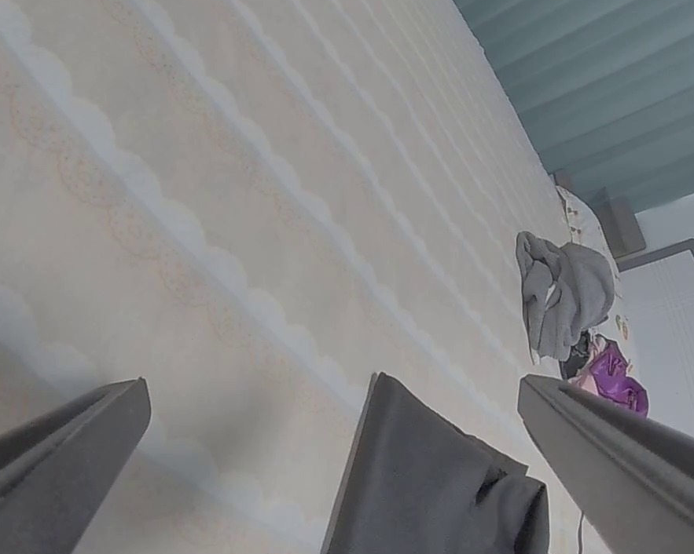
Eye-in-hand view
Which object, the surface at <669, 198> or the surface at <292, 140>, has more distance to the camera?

The surface at <669, 198>.

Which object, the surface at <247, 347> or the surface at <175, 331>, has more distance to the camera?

The surface at <247, 347>.

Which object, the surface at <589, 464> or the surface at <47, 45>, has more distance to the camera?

The surface at <47, 45>.

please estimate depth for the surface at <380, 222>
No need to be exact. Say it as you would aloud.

Thirty centimetres.

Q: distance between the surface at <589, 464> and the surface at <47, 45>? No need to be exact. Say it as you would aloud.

Twenty-two centimetres.

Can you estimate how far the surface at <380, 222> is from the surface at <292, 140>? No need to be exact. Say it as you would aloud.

Ten centimetres.

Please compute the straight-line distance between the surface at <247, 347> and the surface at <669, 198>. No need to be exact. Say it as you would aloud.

Two hundred six centimetres.

